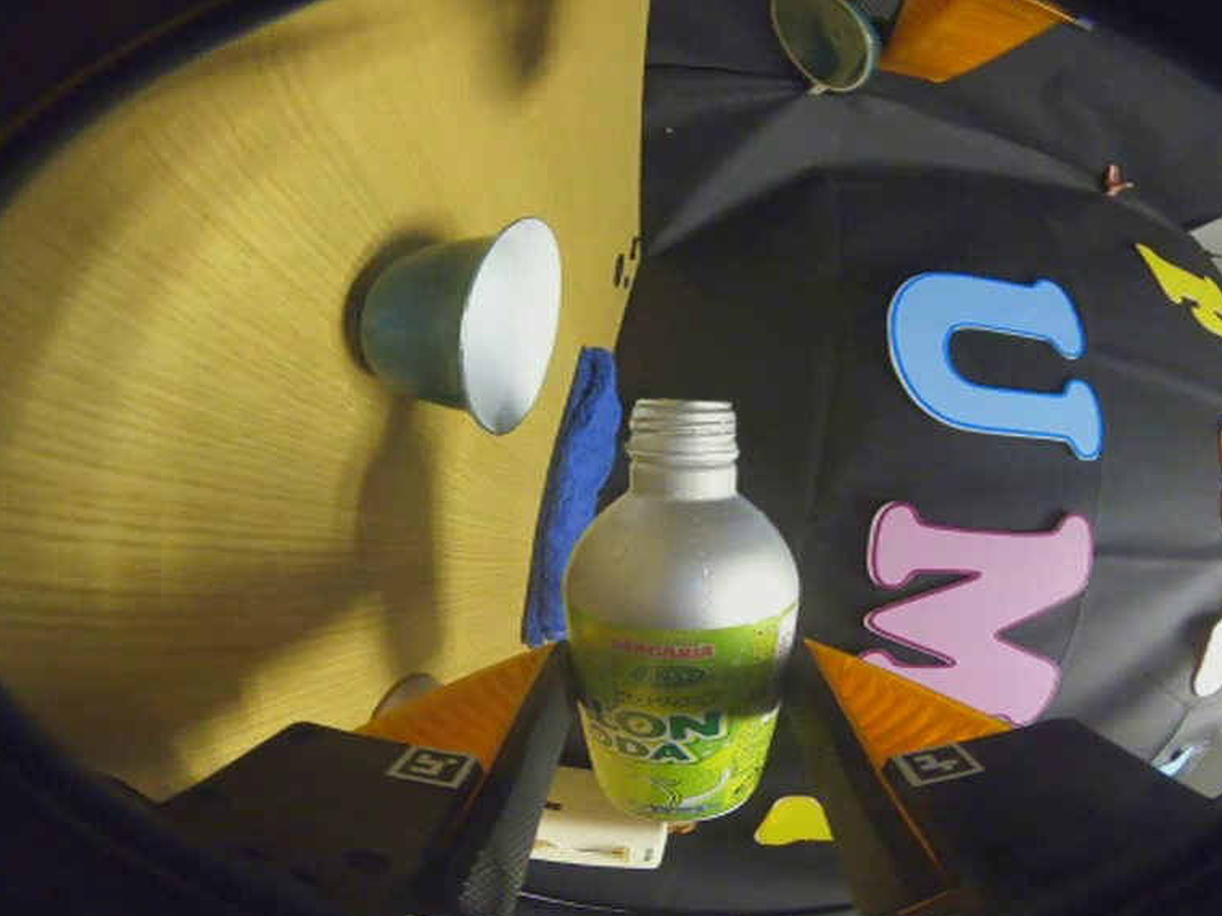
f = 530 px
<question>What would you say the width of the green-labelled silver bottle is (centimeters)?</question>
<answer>5.6 cm.</answer>
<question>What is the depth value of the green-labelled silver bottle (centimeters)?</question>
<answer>11.3 cm.</answer>
